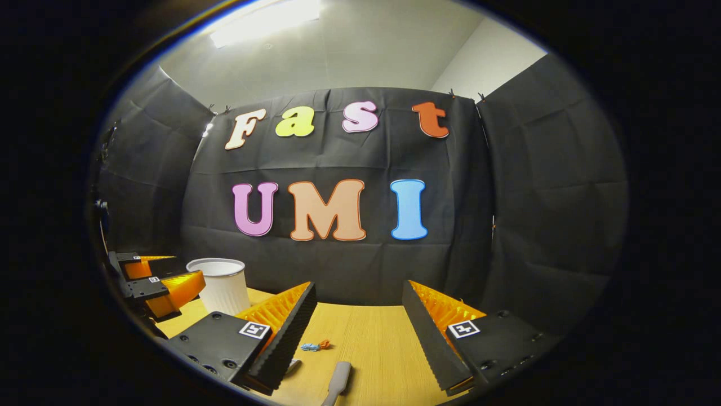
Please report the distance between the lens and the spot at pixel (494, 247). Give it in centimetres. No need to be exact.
69 centimetres.

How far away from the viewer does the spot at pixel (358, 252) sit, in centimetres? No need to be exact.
75 centimetres.

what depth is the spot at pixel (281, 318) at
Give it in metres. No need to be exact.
0.09 metres.

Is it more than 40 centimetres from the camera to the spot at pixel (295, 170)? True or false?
True.

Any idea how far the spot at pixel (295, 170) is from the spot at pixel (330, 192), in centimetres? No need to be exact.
21 centimetres.

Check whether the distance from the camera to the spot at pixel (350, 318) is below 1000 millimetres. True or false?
True.

